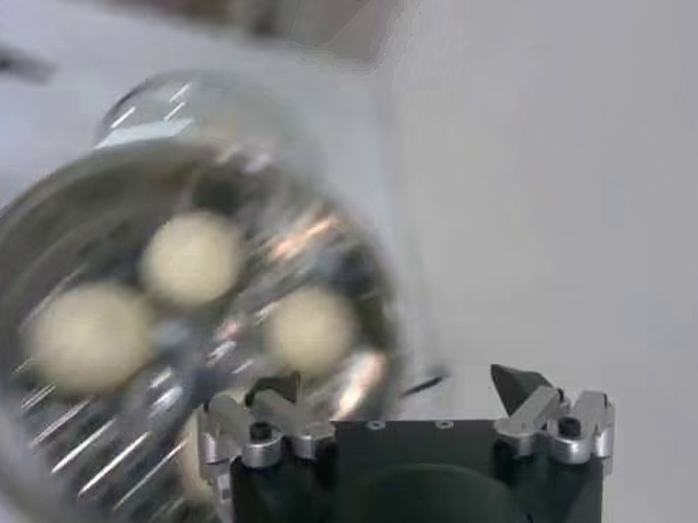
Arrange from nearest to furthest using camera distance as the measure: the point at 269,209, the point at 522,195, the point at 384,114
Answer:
the point at 269,209, the point at 522,195, the point at 384,114

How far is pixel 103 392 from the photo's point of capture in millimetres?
347

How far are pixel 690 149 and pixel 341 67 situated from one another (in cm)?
64.1

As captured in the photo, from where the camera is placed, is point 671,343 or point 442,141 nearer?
point 671,343

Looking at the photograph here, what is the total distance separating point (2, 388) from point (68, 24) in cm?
57.1

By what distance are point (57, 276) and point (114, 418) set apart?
120 mm

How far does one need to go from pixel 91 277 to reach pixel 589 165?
1.454ft

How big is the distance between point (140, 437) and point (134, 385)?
0.038 m

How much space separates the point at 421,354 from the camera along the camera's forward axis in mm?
625

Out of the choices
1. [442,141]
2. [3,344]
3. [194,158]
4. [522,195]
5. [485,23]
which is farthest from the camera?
[442,141]

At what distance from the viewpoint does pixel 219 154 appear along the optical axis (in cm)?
39.8

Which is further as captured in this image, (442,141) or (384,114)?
(384,114)

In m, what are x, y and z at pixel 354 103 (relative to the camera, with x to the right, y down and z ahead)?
(0.011, -0.274, 0.817)

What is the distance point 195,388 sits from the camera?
0.374 m

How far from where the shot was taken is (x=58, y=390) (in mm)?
339

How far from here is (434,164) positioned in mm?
672

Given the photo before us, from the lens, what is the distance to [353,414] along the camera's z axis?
380 mm

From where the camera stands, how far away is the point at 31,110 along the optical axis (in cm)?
60.0

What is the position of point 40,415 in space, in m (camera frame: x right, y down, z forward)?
(-0.210, 0.105, 0.328)

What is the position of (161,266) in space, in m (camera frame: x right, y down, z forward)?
(-0.151, 0.004, 0.387)

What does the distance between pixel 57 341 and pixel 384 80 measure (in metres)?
0.691

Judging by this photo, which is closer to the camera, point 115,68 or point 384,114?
point 115,68

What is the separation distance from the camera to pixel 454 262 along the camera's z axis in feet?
2.001
